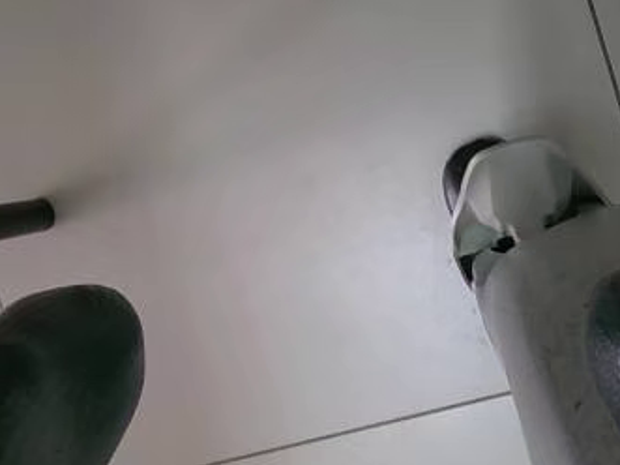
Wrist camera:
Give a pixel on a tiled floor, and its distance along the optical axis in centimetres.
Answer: (257, 32), 58.9 cm
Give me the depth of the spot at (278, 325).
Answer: around 61.5 cm
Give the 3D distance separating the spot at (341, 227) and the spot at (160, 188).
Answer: around 15.5 cm
